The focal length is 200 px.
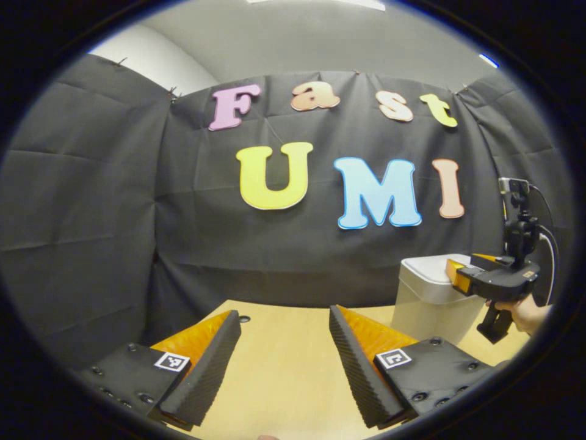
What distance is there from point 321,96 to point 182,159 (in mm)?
767

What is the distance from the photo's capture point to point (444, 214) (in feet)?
2.148

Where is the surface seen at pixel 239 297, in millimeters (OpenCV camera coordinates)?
(-229, 384, 771)

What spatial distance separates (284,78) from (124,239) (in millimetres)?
1237

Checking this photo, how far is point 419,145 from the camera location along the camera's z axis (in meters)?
0.683

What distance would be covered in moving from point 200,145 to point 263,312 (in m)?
0.917

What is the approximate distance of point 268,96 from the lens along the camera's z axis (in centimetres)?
79.7

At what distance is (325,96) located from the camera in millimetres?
756

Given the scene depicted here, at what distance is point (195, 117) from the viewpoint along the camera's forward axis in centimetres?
83.2

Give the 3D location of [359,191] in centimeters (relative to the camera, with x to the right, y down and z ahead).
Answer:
(25.7, -12.4, 71.4)

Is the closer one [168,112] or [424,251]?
[424,251]

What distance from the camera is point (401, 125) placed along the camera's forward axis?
0.698 meters

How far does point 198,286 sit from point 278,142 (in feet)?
2.713

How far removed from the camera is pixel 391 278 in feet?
2.266

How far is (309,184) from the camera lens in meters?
0.754

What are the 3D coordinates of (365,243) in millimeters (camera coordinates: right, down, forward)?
(280, 99, 707)

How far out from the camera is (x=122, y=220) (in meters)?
0.660

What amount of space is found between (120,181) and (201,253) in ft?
1.903

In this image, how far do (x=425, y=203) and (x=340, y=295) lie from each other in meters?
0.558
